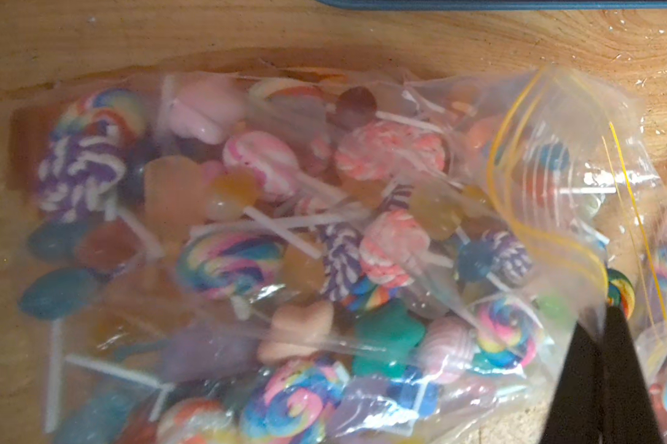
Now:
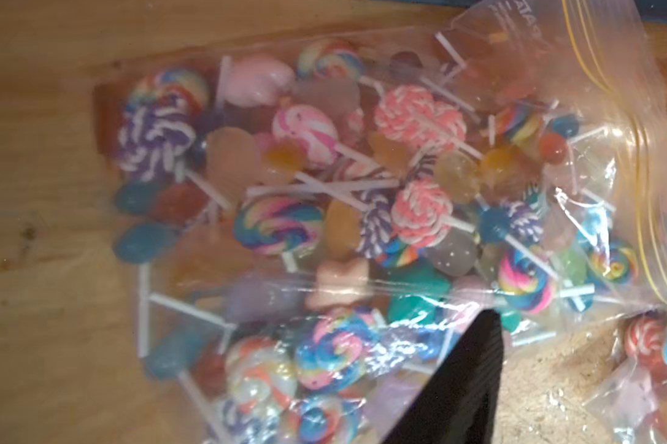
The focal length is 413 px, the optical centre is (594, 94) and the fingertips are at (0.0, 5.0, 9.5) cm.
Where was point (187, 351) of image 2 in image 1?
[108, 420]
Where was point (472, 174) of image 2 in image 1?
[452, 205]
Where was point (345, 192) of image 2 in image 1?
[307, 226]
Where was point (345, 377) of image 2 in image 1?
[300, 443]
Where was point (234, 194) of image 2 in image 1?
[173, 234]
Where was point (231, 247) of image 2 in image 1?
[171, 292]
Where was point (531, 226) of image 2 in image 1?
[519, 256]
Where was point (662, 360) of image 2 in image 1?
[663, 406]
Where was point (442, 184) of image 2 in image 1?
[417, 216]
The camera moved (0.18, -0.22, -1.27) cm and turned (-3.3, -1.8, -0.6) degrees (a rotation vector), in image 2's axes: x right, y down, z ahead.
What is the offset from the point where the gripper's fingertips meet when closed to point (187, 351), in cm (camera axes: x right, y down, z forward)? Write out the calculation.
Same point in image 1: (108, 420)
Lens distortion: small
Without the rotation = (108, 420) rotated by (3.3, 1.8, 0.6) degrees = (153, 368)
Parallax in x = 153 - 187 = -34 px
Pixels from centre = 153 - 594 = -441 px
Depth = (focal length * move right - pixels from centre * move ahead) / parallax = (413 * 0.18 - (-441) * (-1.27)) / (-34) = (74.34 - 560.07) / (-34) = -485.73 / (-34) = 14.3 cm
Right of the camera ≈ -14.1 cm
Down from the camera ≈ 8.3 cm
From the fingertips = (right, down, depth) - fingertips = (-14.1, 8.3, 14.3) - (0.0, 5.0, 9.5) = (-14.1, 3.3, 4.8) cm
Would the fingertips close on that exact spot? no
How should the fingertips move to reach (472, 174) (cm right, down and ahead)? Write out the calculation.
Same point in image 1: (452, 205)
Lens distortion: small
Without the rotation = (452, 205) rotated by (3.3, 1.8, 0.6) degrees = (467, 177)
Parallax in x = 467 - 472 = -5 px, too small to triangulate
Estimated depth ≈ 18.2 cm
Right of the camera ≈ -5.4 cm
Down from the camera ≈ 3.3 cm
From the fingertips = (right, down, depth) - fingertips = (-5.4, 3.3, 18.2) - (0.0, 5.0, 9.5) = (-5.4, -1.7, 8.7) cm
Would the fingertips close on that exact spot? no
